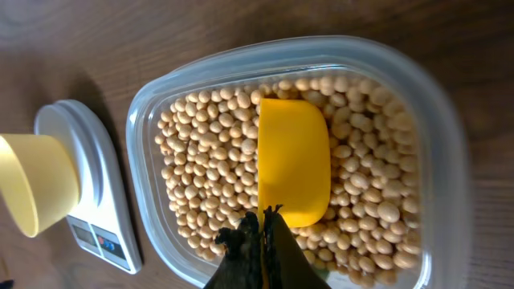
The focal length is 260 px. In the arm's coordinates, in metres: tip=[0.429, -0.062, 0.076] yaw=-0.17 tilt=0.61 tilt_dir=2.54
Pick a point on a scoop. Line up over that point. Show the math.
Scoop: pixel (293, 148)
Spot straight below the gripper: (281, 215)
Error right in the image ≈ 0.002 m
Error up in the image ≈ 0.029 m
Image right, in the arm's axes = (cos(yaw), sin(yaw)) = (cos(-0.17), sin(-0.17)) = (0.986, -0.169)
Image up, in the arm's axes = (-sin(yaw), cos(yaw)) = (0.169, 0.986)
Move = error right × image right + error up × image up = 0.002 × (0.986, -0.169) + 0.029 × (0.169, 0.986) = (0.007, 0.028) m
New position = tip + move = (0.429, -0.062) + (0.007, 0.028) = (0.436, -0.034) m
Distance to move = √(0.007² + 0.028²) = 0.029 m
Already lined up (within 0.02 m)? 0.029 ≥ 0.02, so no
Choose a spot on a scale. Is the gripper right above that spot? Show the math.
Scale: pixel (99, 217)
Spot straight below the gripper: (281, 215)
Error right in the image ≈ -0.276 m
Error up in the image ≈ -0.101 m
Image right, in the arm's axes = (cos(yaw), sin(yaw)) = (cos(-0.17), sin(-0.17)) = (0.986, -0.169)
Image up, in the arm's axes = (-sin(yaw), cos(yaw)) = (0.169, 0.986)
Move = error right × image right + error up × image up = -0.276 × (0.986, -0.169) + (-0.101) × (0.169, 0.986) = (-0.289, -0.053) m
New position = tip + move = (0.429, -0.062) + (-0.289, -0.053) = (0.140, -0.115) m
Distance to move = √((-0.289)² + (-0.053)²) = 0.294 m
Lined up (within 0.02 m)? 0.294 ≥ 0.02, so no
